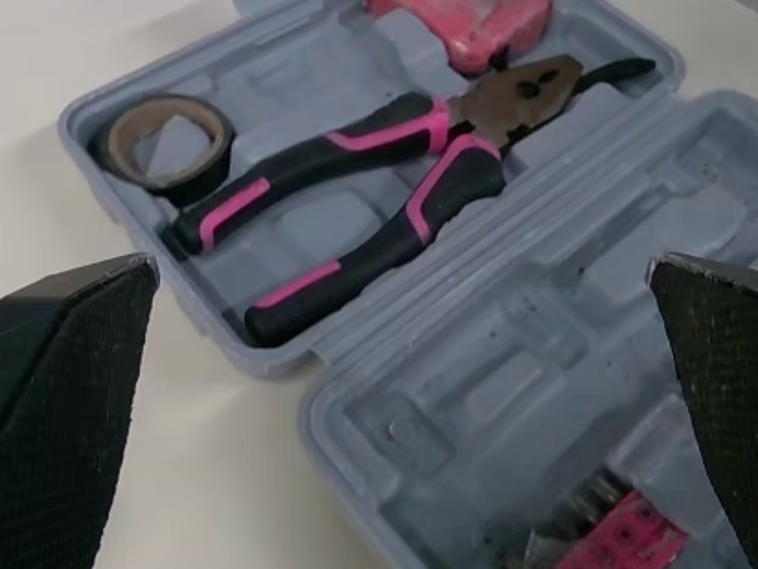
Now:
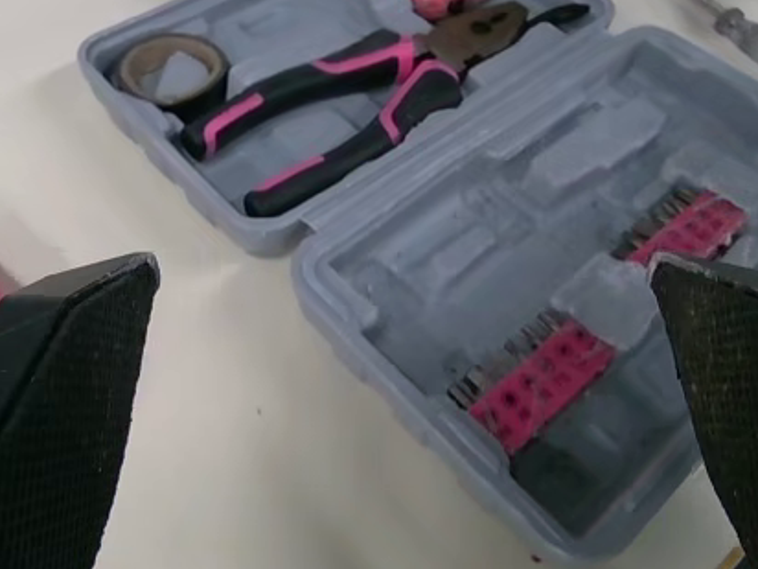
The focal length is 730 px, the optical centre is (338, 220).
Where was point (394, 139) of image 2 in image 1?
[423, 238]
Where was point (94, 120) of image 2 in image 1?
[78, 198]
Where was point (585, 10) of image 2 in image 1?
[651, 66]
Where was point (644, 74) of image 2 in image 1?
[720, 145]
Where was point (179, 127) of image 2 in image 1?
[172, 218]
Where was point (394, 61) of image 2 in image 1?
[425, 134]
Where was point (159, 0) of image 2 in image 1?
[158, 44]
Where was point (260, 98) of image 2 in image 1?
[266, 183]
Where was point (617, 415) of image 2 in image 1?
out of view
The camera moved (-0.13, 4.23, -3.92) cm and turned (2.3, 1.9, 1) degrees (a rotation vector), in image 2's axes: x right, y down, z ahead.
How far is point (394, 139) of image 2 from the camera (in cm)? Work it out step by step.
Same point in image 1: (423, 238)
Lens distortion: small
Corrected for the turn = (423, 238) rotated by (-2.3, -1.9, -1) degrees = (399, 266)
Shift in y = 266 − 139 = 127 px
Pixels from centre = 266 − 220 = 46 px
Depth = (focal length × move down − pixels from centre × move ahead) ÷ shift = (730 × 4.23 − 46 × (-3.92)) ÷ 127 = (3087.9 − (-180.32)) ÷ 127 = 3268.22 ÷ 127 = 25.7 cm
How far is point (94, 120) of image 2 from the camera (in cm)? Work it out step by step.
Same point in image 1: (78, 198)
Lens distortion: small
Corrected for the turn = (78, 198) rotated by (-2.3, -1.9, -1) degrees = (50, 232)
Shift in y = 232 − 120 = 112 px
Pixels from centre = 232 − 220 = 12 px
Depth = (focal length × move down − pixels from centre × move ahead) ÷ shift = (730 × 4.23 − 12 × (-3.92)) ÷ 112 = (3087.9 − (-47.04)) ÷ 112 = 3134.94 ÷ 112 = 28.0 cm
